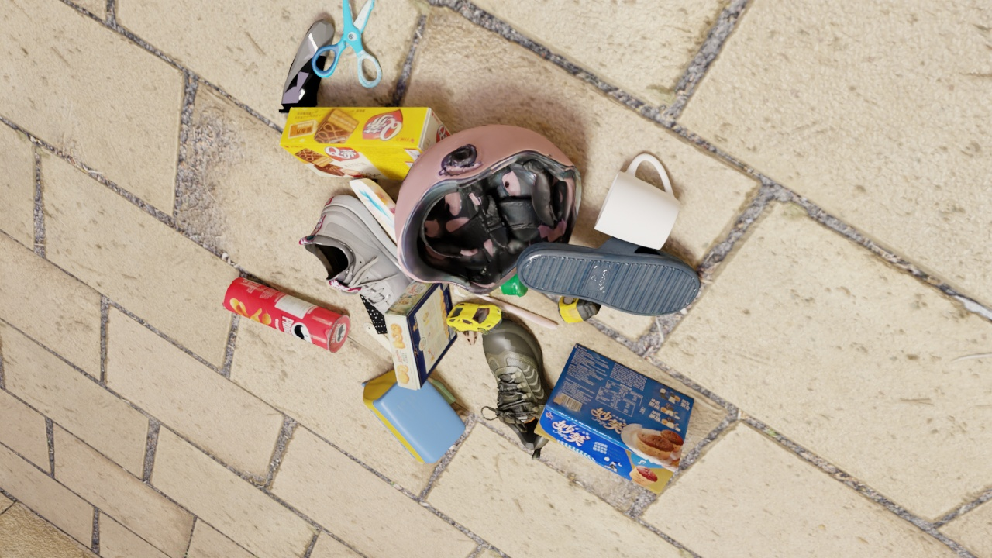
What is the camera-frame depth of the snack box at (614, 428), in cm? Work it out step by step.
Edges: (549, 396), (680, 461)
True span parallel to the image plane ~ 22.1 cm
Span in the image = sqrt((680 - 549)**2 + (461 - 396)**2) = 146 px
Focal length ~ 710 px
Depth = focal length * true span / span in the image = 710 * 22.1 / 146 = 107.5 cm
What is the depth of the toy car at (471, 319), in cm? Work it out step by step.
Edges: (447, 315), (501, 319)
True span parallel to the image plane ~ 8.7 cm
Span in the image = sqrt((501 - 447)**2 + (319 - 315)**2) = 54 px
Depth = focal length * true span / span in the image = 710 * 8.7 / 54 = 114.4 cm
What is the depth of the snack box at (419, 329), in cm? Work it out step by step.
Edges: (410, 283), (425, 382)
True span parallel to the image plane ~ 16.0 cm
Span in the image = sqrt((425 - 410)**2 + (382 - 283)**2) = 100 px
Depth = focal length * true span / span in the image = 710 * 16.0 / 100 = 113.6 cm
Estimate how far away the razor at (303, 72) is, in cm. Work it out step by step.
Edges: (319, 19), (297, 107)
True span parallel to the image plane ~ 12.9 cm
Span in the image = sqrt((319 - 297)**2 + (107 - 19)**2) = 91 px
Depth = focal length * true span / span in the image = 710 * 12.9 / 91 = 100.6 cm
